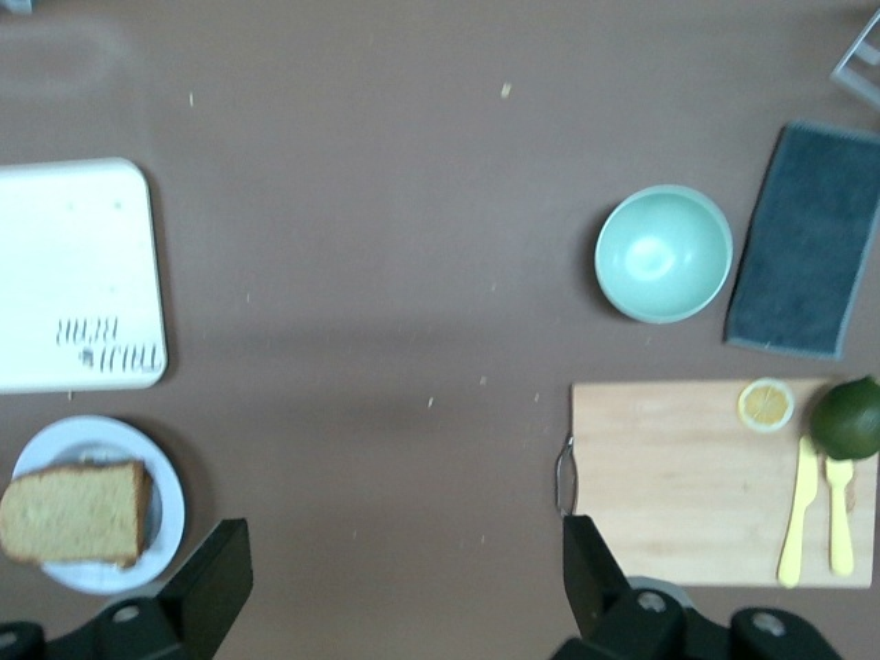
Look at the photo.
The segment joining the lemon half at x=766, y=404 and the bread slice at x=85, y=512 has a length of seventy-eight centimetres.
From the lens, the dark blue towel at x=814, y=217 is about fifty-six centimetres away.
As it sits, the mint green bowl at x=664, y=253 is five centimetres tall.
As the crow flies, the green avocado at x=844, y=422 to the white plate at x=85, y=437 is eighty-four centimetres.
